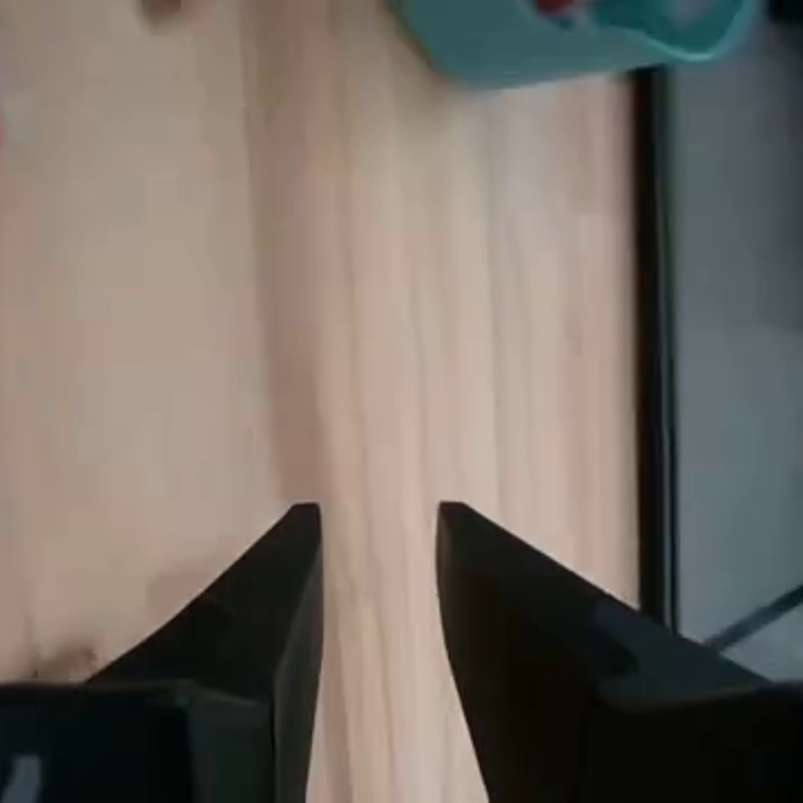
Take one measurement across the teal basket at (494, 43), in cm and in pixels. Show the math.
Actual size: about 13.7 cm
Opposite edges: (420, 43), (734, 43)
Size in pixels = 734 - 420 = 314 px
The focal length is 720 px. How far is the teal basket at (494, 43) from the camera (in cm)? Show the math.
Distance from the camera = focal length * actual size / size in pixels = 720 * 13.7 / 314 = 31.4 cm
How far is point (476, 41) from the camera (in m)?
0.320
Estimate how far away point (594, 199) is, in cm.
44.3
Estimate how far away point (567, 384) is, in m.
0.446
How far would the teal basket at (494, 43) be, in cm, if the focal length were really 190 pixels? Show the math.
Distance from the camera = focal length * actual size / size in pixels = 190 * 13.7 / 314 = 8.3 cm
